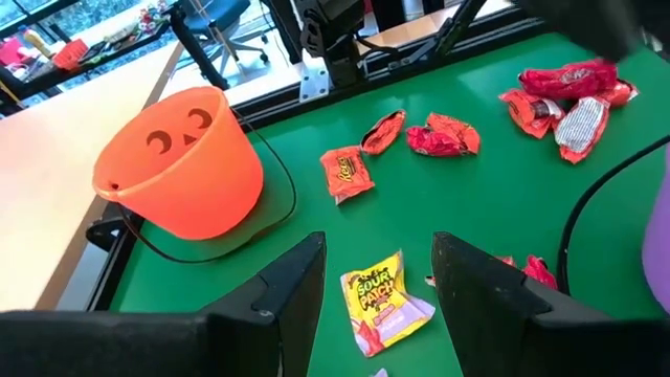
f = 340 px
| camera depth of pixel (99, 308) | 0.42 m |
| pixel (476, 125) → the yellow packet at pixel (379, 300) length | 0.25 m |
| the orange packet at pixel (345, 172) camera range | 0.41 m |
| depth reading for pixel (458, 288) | 0.09 m |
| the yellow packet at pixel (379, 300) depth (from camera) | 0.30 m |
